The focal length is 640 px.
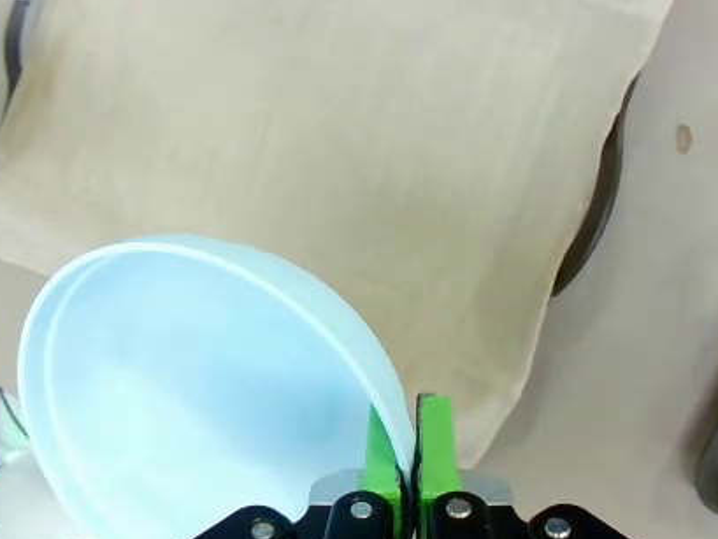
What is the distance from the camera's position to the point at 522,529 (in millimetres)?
113

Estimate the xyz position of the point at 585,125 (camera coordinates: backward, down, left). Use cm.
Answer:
(-32.6, -7.9, -12.3)

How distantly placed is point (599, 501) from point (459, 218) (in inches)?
8.13

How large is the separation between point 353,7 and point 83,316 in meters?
0.269

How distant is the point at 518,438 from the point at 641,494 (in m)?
0.093

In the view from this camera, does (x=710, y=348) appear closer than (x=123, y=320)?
No

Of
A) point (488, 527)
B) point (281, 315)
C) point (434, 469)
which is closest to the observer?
point (488, 527)

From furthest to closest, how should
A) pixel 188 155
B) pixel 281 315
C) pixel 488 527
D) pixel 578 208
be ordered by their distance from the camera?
pixel 188 155, pixel 578 208, pixel 281 315, pixel 488 527

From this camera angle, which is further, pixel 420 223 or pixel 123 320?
pixel 420 223

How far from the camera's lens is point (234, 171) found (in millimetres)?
395

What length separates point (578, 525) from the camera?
0.108m

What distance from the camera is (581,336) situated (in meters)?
0.364

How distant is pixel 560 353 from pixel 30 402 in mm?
296

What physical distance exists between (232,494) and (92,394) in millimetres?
52

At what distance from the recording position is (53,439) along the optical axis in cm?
17.4

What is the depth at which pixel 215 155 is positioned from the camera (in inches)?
15.62

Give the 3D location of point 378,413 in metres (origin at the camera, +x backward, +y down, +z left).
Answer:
(-0.146, 0.034, -0.004)

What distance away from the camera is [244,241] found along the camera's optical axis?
39.9 cm

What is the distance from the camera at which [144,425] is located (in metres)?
0.179

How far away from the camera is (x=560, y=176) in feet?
1.117

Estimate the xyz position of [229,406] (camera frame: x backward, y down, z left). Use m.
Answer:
(-0.178, 0.039, 0.037)

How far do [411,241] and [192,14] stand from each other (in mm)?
206
